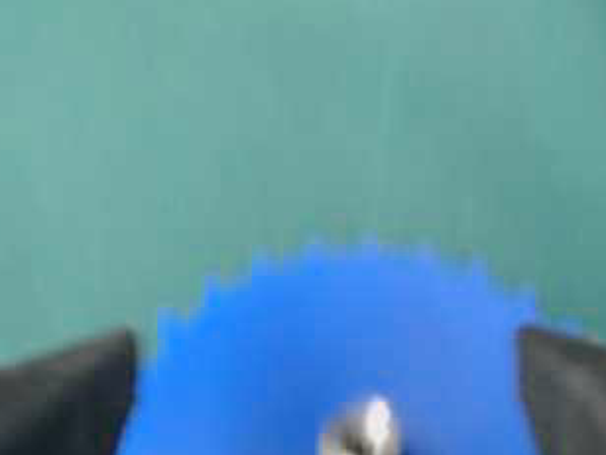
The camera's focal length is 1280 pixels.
- Does point [65, 280] lie beyond 20 cm of the camera? Reply YES or NO.
- YES
- Tell me which of point [475, 324] and point [130, 42] is more distant from the lens.
- point [130, 42]
- So how far away from us is point [380, 6] in this picture?
- 26.5 cm
- Let me know the depth of point [248, 81].
- 25.7 cm
- Could you estimate how far point [410, 67] is from the camera?
- 25.7 cm
